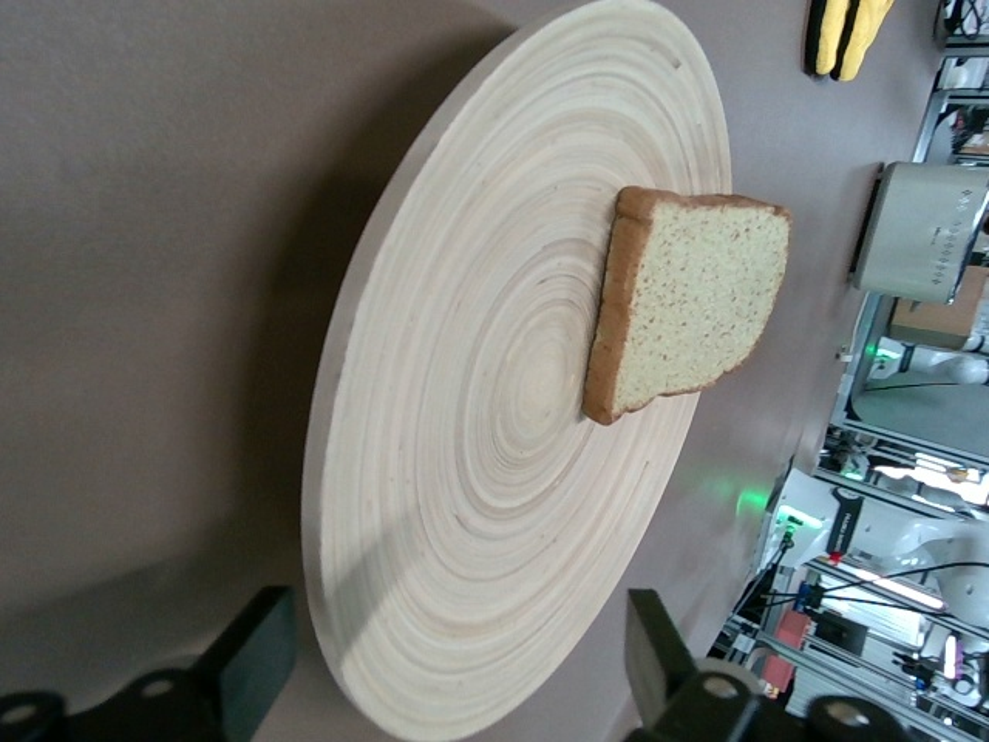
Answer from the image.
> Which direction, left or right, in the camera's frame, would you tell someone to slide the bread at (x=688, y=302) so it sits level with the gripper side to side? Answer in JSON.
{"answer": "left"}
> As the wrist camera sees it, which direction, right or left, brings the gripper toward contact with the bread at (x=688, y=302)? Answer in JSON.
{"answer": "right"}
